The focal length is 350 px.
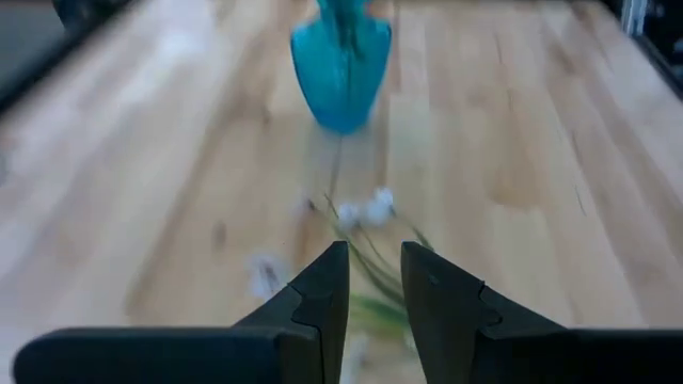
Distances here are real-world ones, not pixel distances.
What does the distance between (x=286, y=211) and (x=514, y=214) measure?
18.9 centimetres

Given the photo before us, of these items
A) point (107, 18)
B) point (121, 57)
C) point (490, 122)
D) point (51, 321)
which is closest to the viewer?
point (51, 321)

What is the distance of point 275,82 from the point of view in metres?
0.40

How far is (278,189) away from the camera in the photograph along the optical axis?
30.2 cm

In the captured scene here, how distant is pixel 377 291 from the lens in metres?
0.24

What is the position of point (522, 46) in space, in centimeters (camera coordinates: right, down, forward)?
(23.3, -19.5, 44.8)

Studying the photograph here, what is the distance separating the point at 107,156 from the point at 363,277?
0.27 meters

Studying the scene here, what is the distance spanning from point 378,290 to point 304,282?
0.18 metres

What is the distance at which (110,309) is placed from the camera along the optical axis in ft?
0.78

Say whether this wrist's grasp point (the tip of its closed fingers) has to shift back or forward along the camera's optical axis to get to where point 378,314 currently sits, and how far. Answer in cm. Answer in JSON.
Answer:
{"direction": "forward", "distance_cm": 12.4}

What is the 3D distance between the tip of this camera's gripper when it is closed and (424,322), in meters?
0.03

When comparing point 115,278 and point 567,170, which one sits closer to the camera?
point 115,278

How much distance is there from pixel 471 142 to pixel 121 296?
1.058 feet

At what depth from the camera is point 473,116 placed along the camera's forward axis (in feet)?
1.19

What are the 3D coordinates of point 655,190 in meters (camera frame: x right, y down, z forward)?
(0.274, -0.004, 0.301)

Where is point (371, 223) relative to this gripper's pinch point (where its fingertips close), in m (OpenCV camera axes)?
(0.012, 0.003, 0.169)

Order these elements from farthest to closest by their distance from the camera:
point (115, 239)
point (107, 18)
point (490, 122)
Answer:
1. point (107, 18)
2. point (490, 122)
3. point (115, 239)

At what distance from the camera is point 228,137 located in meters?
0.34

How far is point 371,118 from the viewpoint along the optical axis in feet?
1.18

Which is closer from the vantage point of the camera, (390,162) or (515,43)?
(390,162)

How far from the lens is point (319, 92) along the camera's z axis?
1.014ft

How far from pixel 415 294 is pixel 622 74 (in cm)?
47.9

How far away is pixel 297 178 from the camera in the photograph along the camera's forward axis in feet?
1.02

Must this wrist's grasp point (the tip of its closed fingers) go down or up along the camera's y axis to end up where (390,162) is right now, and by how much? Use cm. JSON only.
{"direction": "up", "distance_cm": 4.9}

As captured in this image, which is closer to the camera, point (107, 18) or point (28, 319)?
point (28, 319)

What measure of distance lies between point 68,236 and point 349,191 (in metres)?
0.23

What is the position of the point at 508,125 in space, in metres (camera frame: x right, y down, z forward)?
(0.168, -0.072, 0.353)
